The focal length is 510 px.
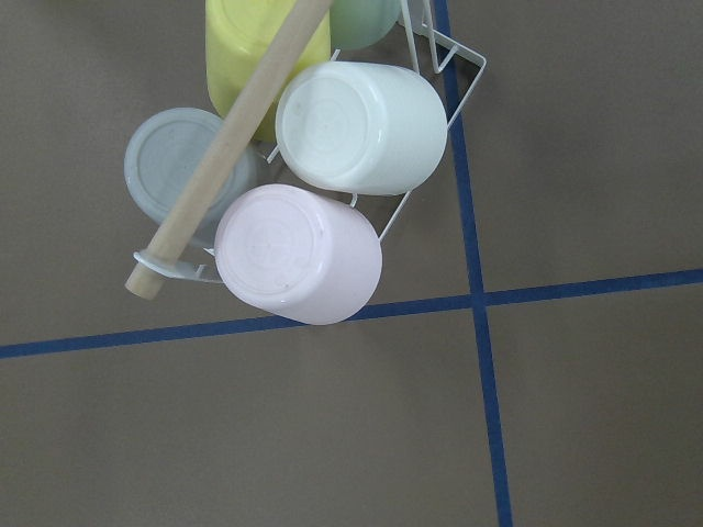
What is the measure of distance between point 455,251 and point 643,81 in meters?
0.185

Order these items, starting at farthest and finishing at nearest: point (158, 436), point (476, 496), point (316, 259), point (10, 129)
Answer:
point (10, 129) > point (158, 436) > point (476, 496) > point (316, 259)

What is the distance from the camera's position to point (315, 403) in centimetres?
38.4

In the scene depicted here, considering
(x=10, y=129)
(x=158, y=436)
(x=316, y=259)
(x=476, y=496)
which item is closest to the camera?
(x=316, y=259)

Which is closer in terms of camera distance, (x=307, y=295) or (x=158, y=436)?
(x=307, y=295)

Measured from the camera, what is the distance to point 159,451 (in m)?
0.393

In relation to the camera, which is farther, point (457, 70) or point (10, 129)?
point (10, 129)

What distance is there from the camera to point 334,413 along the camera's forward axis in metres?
0.382

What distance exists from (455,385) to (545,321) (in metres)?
0.081

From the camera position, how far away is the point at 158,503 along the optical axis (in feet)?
1.284

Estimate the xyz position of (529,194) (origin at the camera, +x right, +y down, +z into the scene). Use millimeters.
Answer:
(131, -53, 377)

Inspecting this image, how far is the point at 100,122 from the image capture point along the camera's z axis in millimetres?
412

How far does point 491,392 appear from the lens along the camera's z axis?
372 mm

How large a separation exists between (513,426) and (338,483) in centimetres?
13.5

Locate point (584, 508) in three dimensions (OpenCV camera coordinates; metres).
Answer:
(0.165, 0.172, 0.361)

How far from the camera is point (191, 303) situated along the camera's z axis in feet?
1.304

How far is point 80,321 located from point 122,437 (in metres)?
0.097

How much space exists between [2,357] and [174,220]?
0.295 metres

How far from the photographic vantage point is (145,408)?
39.6cm

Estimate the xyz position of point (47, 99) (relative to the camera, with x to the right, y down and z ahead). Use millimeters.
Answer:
(-250, -137, 418)

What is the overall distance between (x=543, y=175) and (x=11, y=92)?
43.3 centimetres

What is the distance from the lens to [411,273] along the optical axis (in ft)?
1.255

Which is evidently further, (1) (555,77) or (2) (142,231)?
(2) (142,231)
